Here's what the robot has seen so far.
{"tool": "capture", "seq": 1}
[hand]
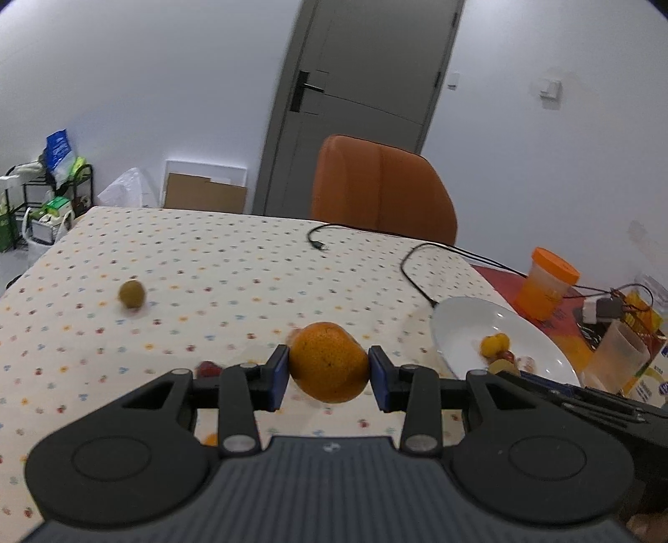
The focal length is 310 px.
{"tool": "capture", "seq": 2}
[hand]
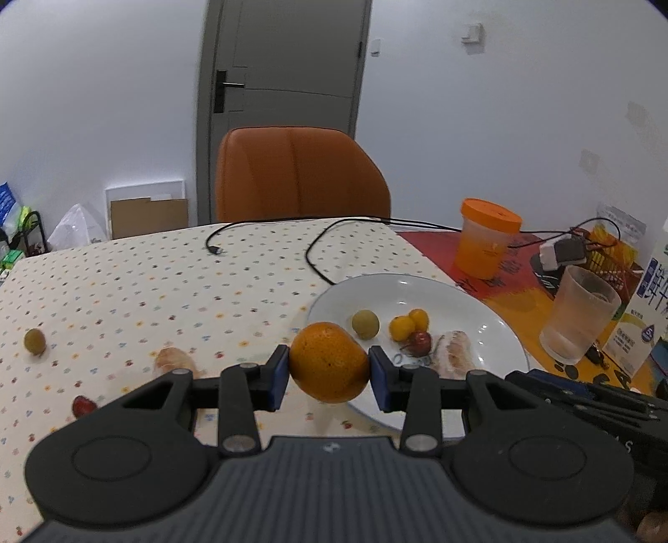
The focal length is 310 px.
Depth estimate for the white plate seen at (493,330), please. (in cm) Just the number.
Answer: 29.1
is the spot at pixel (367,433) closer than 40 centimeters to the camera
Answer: yes
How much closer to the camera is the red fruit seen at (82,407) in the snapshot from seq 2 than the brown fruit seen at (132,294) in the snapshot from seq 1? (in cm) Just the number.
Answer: 8.6
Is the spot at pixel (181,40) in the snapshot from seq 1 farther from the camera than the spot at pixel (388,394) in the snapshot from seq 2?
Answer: yes
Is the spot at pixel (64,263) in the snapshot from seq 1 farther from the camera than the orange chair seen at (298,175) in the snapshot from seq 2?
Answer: no
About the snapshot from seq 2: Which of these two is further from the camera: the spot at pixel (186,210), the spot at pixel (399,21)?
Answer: spot at pixel (186,210)
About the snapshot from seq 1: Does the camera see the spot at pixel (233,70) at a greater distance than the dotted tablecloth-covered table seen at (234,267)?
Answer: yes
